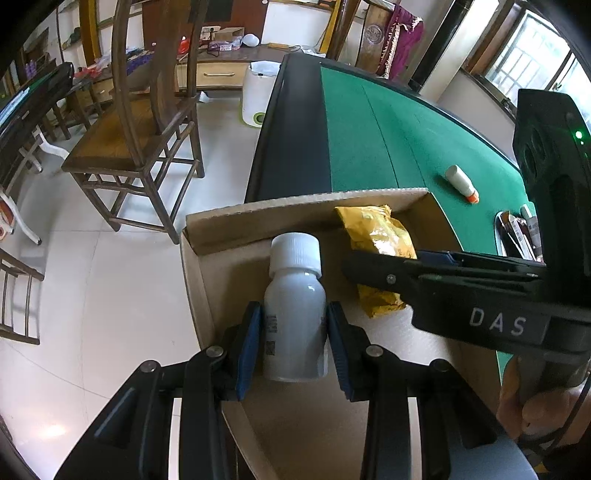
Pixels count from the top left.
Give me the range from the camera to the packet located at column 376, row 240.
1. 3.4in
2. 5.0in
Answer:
2.
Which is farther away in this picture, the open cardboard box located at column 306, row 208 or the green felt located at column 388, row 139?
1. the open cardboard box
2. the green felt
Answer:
2.
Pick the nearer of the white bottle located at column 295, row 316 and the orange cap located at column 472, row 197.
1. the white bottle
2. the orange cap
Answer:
1.
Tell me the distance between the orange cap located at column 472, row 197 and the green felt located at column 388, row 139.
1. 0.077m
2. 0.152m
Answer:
2.
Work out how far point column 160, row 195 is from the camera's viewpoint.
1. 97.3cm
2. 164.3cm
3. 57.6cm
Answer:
1.
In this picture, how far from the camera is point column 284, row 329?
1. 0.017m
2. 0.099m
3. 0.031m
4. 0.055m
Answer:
2.
